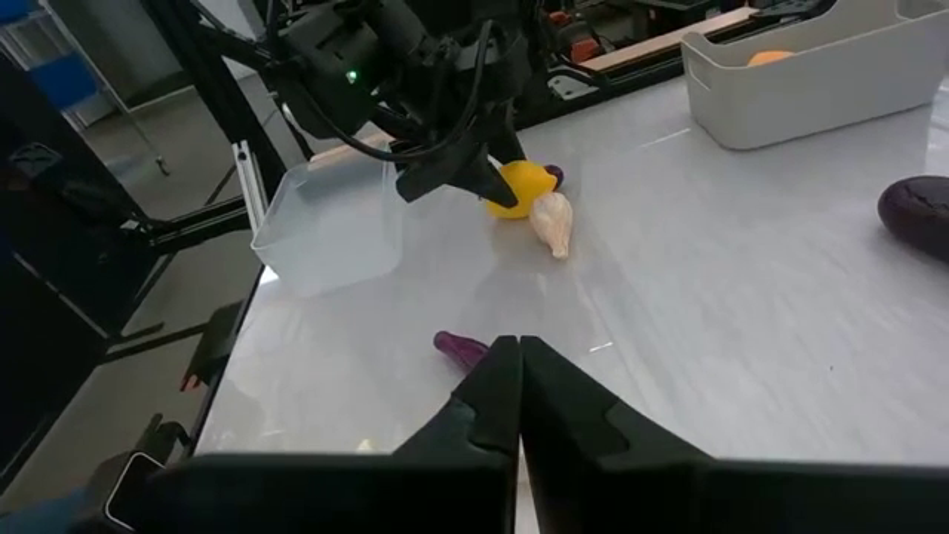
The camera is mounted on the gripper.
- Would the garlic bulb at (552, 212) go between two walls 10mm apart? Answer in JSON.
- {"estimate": false}
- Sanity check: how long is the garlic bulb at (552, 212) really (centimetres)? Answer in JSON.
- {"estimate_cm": 4.6}
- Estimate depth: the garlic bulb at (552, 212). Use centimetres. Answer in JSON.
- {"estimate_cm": 39.8}
